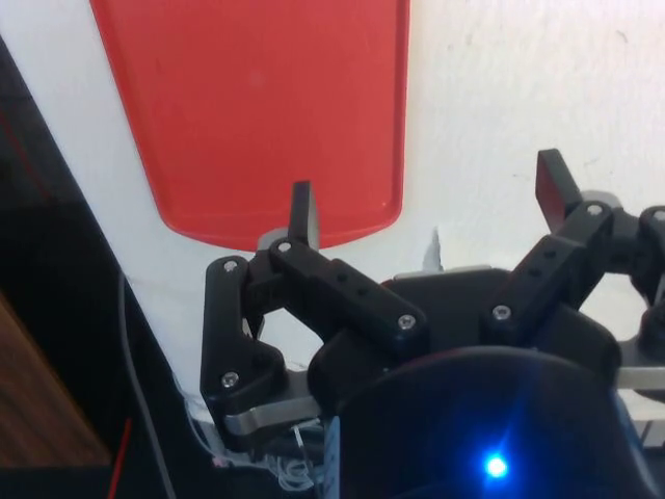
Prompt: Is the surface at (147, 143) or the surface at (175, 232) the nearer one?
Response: surface at (147, 143)

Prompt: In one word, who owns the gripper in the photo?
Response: Can't tell

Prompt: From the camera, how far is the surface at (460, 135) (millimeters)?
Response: 623

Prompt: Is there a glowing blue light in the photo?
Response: Yes, there is.

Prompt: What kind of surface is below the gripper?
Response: It is a white, slightly marked flat surface, like a tabletop.

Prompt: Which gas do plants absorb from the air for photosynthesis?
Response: Carbon dioxide

